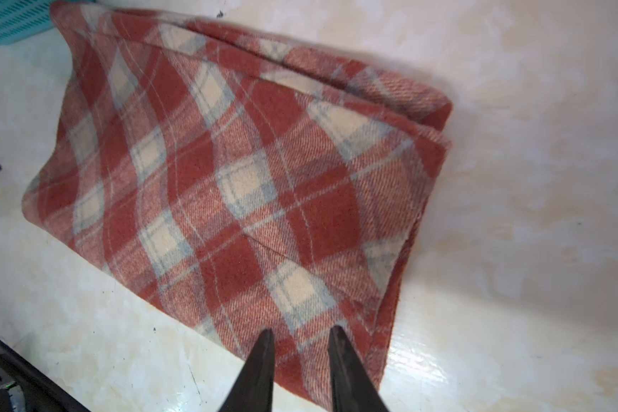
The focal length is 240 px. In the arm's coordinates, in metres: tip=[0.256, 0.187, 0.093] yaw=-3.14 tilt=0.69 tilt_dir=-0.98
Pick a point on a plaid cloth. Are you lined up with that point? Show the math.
Plaid cloth: at (235, 179)
Spot straight below the gripper: (337, 300)
Error right in the picture ≈ -0.076 m
Error up in the picture ≈ 0.075 m
Picture right, in the arm's axes = (cos(yaw), sin(yaw)) = (cos(-3.14), sin(-3.14)) = (-1.000, -0.002)
Picture up, in the arm's axes = (-sin(yaw), cos(yaw)) = (0.002, -1.000)
Move = error right × picture right + error up × picture up = -0.076 × (-1.000, -0.002) + 0.075 × (0.002, -1.000) = (0.076, -0.075) m
Goal = tip + move = (0.256, 0.187) + (0.076, -0.075) = (0.332, 0.112) m
Length of the move = √(0.076² + (-0.075)²) = 0.107 m
Lined up (within 0.02 m)? 0.107 ≥ 0.02, so no
